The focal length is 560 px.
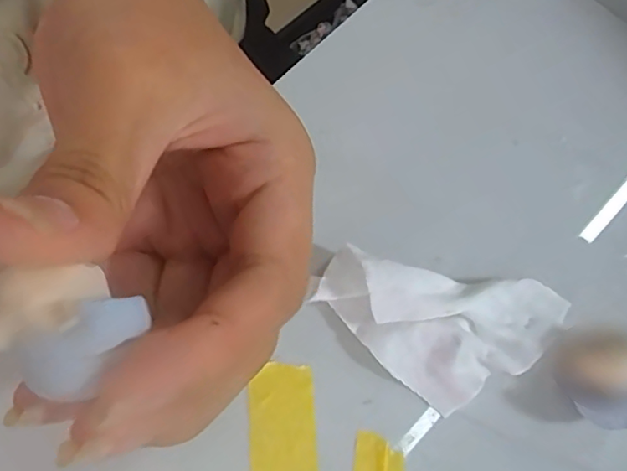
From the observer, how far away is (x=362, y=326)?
16.9cm

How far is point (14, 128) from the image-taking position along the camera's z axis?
24.9 cm

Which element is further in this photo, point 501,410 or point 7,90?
point 7,90

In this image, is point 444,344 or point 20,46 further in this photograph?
point 20,46

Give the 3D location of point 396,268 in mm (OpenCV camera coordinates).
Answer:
(24, 10, 161)

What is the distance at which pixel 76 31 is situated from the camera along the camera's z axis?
0.120 meters

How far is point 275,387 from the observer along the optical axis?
0.169m

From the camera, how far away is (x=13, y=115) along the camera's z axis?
0.246 m

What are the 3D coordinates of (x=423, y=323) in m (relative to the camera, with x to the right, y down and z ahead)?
(0.033, 0.026, 0.164)

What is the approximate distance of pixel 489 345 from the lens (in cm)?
16.6

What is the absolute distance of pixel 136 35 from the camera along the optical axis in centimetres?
11.8

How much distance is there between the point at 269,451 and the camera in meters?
0.165

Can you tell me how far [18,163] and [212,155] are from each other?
0.589ft

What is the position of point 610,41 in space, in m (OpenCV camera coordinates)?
(0.109, -0.071, 0.203)

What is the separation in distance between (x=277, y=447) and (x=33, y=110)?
184 mm

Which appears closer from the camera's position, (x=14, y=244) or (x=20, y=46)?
(x=14, y=244)

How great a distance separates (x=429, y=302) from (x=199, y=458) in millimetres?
81

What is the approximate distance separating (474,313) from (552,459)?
50 mm

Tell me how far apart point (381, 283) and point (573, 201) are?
81 mm

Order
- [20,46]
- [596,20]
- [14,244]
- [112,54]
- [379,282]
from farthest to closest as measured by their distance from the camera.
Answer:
[20,46]
[596,20]
[379,282]
[112,54]
[14,244]

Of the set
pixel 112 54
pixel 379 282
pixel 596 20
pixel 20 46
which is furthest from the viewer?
pixel 20 46

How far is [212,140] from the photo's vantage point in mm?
129
